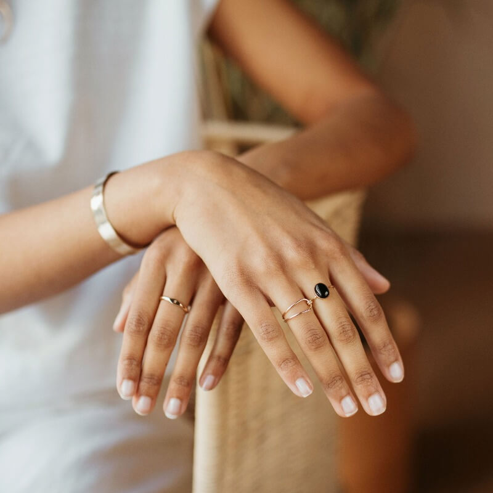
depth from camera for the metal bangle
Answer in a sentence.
Along the camera's viewing axis, the metal bangle is 0.582 m out.

